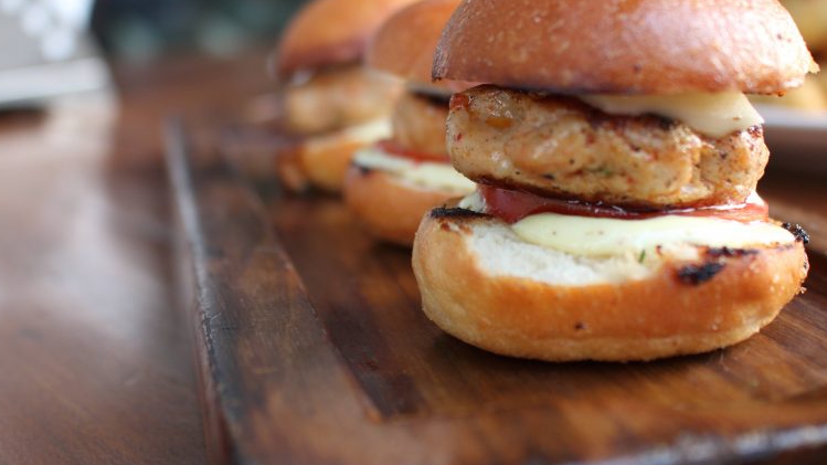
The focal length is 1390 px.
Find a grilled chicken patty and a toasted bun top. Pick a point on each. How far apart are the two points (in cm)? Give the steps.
Grilled chicken patty: pixel (596, 152), depth: about 25.2 cm
Toasted bun top: pixel (624, 22), depth: about 24.0 cm
Difference across the image: about 2.2 cm
Depth difference = 25.2 - 24.0 = 1.2 cm
Straight-line distance = sqrt(difference across the image^2 + depth difference^2) = sqrt(2.2^2 + 1.2^2) = 2.5 cm
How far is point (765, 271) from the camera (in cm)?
24.9
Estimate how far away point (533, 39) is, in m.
0.25
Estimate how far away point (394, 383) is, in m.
0.25
